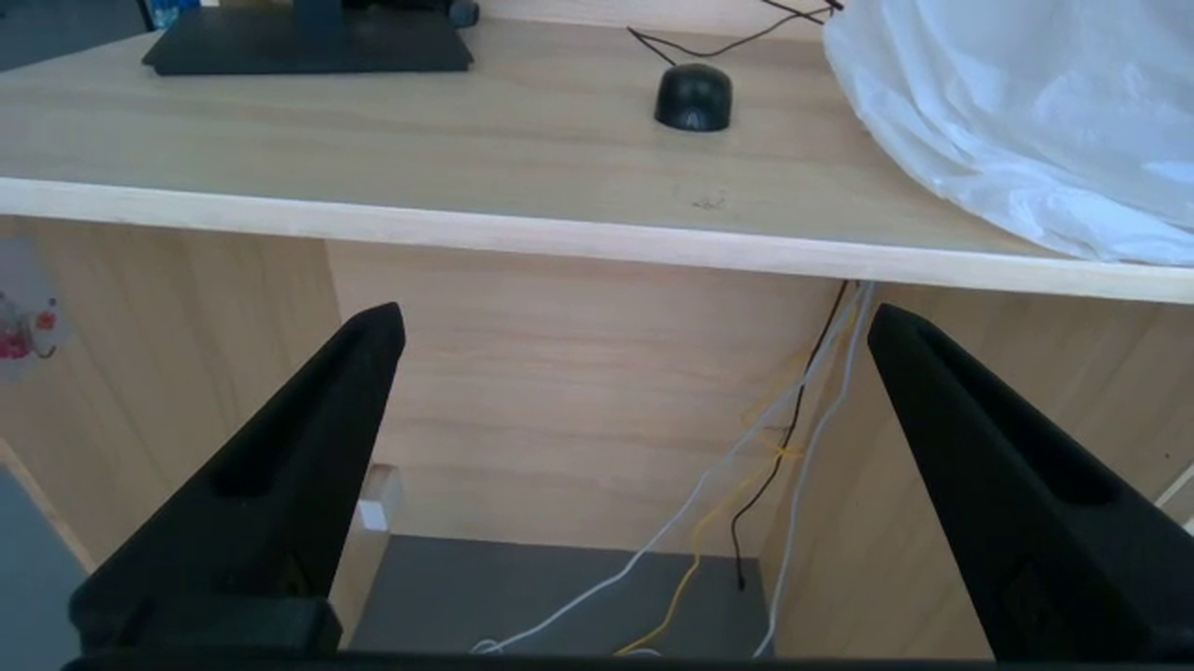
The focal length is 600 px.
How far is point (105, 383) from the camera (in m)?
0.443
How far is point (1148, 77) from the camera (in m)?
0.236
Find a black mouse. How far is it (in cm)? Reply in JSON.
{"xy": [694, 101], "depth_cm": 37.6}
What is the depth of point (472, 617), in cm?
99.5
